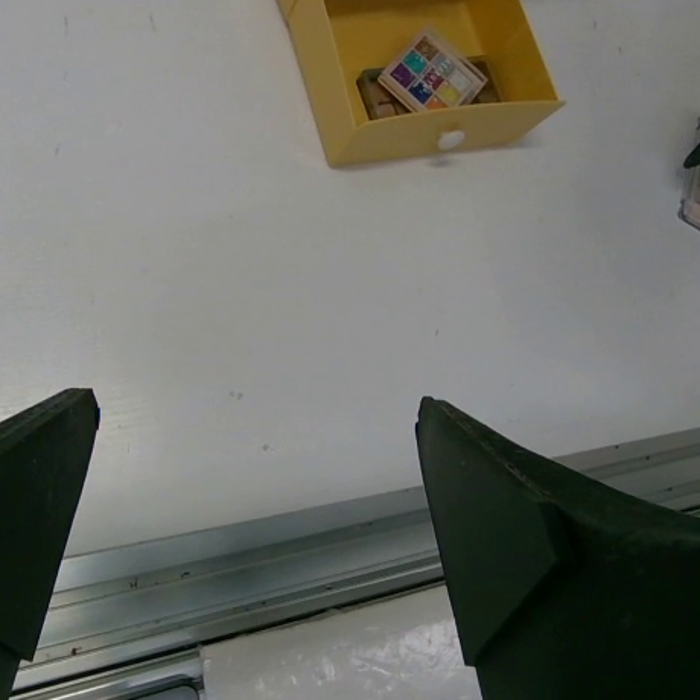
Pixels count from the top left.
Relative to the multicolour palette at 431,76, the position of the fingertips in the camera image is lower.
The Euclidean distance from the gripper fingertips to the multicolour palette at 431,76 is 431 mm.
